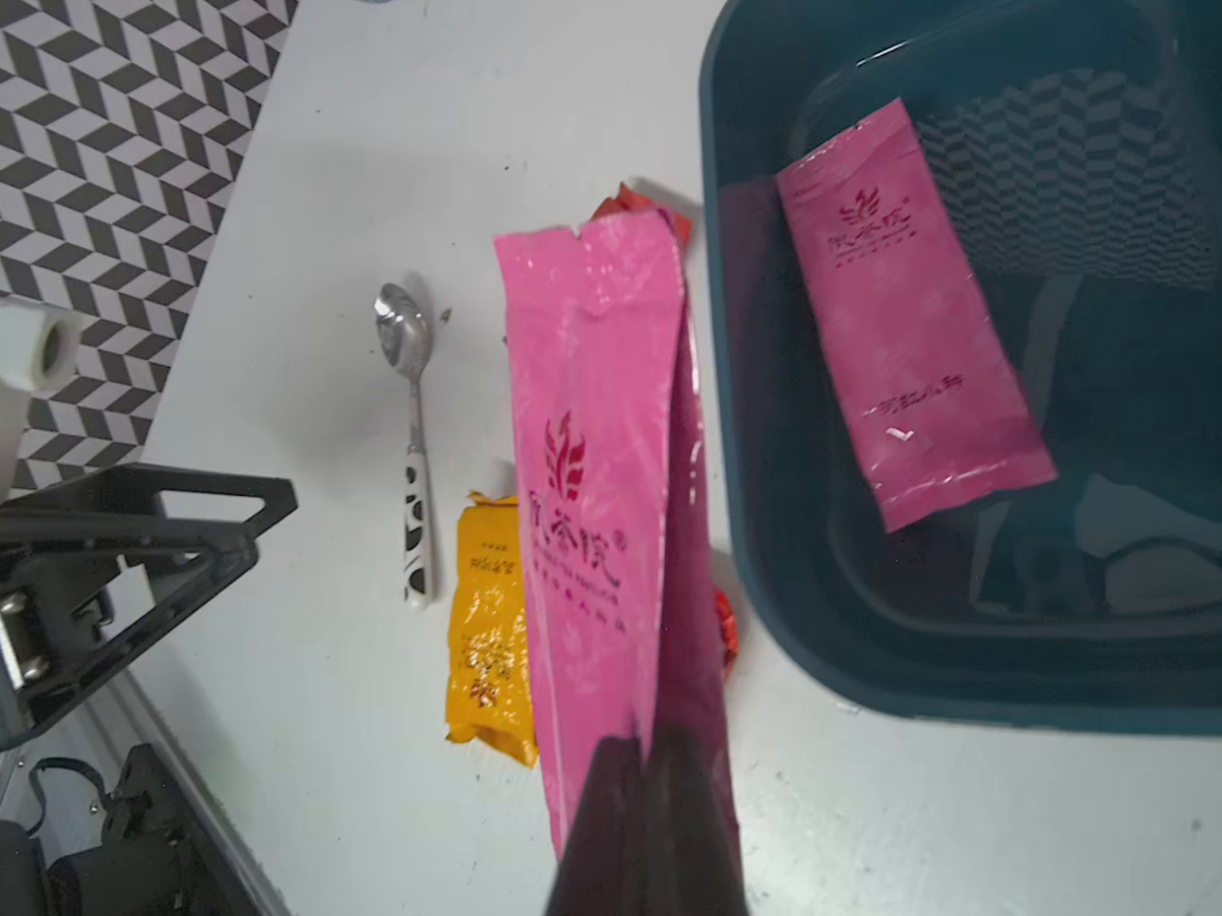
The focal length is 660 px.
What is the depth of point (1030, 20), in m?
0.243
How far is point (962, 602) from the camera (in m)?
0.215
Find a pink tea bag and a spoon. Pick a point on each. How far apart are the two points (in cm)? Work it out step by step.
Pink tea bag: at (945, 434), depth ≈ 21.2 cm
Spoon: at (400, 319), depth ≈ 39.4 cm
Gap across the image ≈ 22.4 cm
Depth gap = 39.4 - 21.2 = 18.2 cm
Distance = √(gap across the image² + depth gap²) = √(22.4² + 18.2²) = 28.9 cm
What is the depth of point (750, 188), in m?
0.241
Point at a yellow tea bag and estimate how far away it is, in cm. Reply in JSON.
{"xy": [486, 704], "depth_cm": 28.6}
